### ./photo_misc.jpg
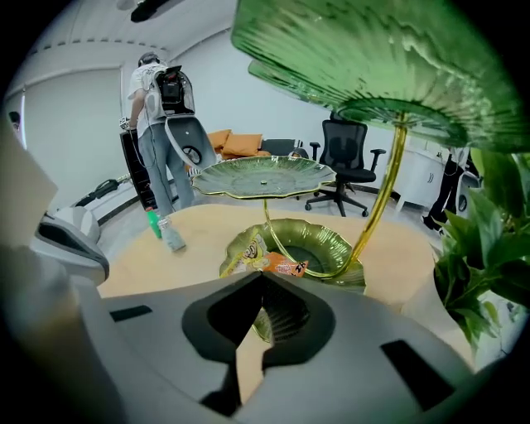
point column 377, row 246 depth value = 0.260 metres.
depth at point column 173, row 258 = 0.256 metres.
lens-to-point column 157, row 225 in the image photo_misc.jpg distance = 0.295 metres.
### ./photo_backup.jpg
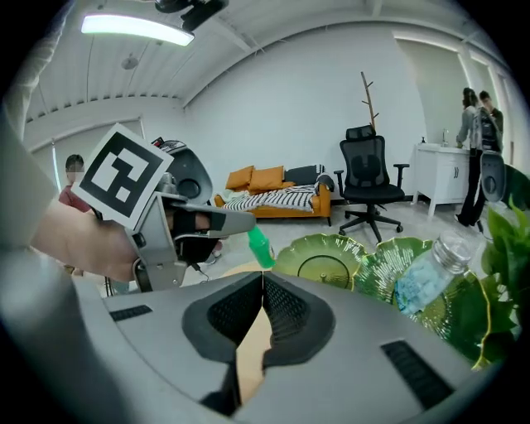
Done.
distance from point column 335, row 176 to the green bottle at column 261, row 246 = 1.886 metres.
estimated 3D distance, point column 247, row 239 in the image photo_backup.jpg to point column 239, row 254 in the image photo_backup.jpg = 0.281 metres.
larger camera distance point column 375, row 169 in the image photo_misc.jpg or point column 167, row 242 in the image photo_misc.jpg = Point column 375, row 169 in the image photo_misc.jpg.
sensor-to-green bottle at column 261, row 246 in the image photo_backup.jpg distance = 0.203 metres.
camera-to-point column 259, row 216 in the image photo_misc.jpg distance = 0.390 metres.
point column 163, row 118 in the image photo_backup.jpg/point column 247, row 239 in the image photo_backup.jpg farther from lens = Point column 163, row 118 in the image photo_backup.jpg.
